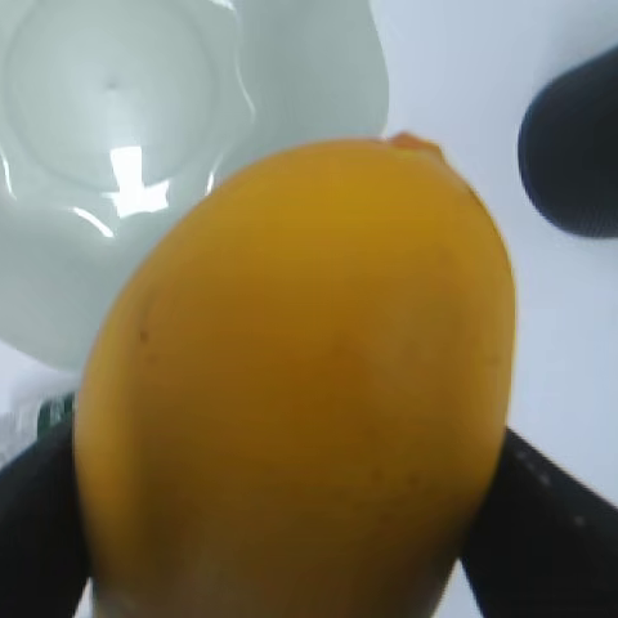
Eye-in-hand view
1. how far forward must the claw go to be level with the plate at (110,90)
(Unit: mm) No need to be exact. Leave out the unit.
183
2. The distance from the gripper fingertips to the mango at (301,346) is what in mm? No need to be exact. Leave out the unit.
50
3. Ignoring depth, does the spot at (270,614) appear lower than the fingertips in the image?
Yes.
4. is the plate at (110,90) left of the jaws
Yes.
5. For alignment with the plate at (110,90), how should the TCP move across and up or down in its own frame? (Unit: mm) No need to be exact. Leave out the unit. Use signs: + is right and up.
(-70, 56)
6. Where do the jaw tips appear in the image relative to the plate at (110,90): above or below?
Below.
